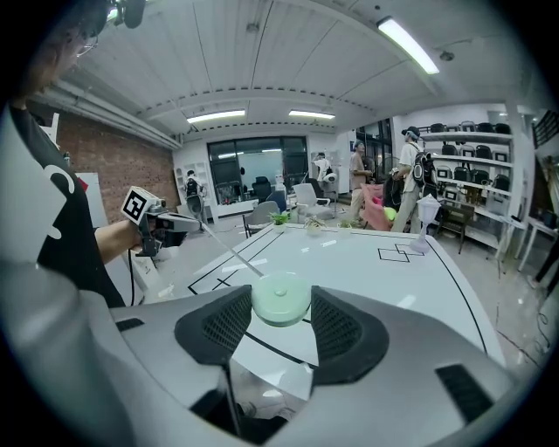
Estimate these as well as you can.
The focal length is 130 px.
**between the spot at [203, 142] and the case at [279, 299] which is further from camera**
the spot at [203, 142]

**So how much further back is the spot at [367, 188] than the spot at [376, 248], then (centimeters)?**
151.7 centimetres

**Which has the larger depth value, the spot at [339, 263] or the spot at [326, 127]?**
the spot at [326, 127]

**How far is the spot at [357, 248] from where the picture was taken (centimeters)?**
42.4 centimetres

